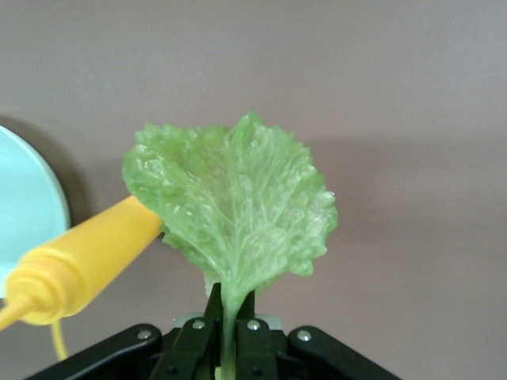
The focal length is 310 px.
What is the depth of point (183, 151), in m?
0.149
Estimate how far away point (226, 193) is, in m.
0.150
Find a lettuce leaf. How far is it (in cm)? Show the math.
Position in the image: (240, 197)
Endpoints: (184, 253), (324, 182)
Size in pixels = √((324 - 184)² + (253 - 182)²) = 157 px
Physical size ≈ 8.1 cm
Distance from the camera = focal length × physical size / size in pixels = 310 × 8.1 / 157 = 16.0 cm
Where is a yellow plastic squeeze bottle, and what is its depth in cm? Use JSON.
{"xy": [57, 279], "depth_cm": 17.0}
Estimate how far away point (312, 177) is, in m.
0.155
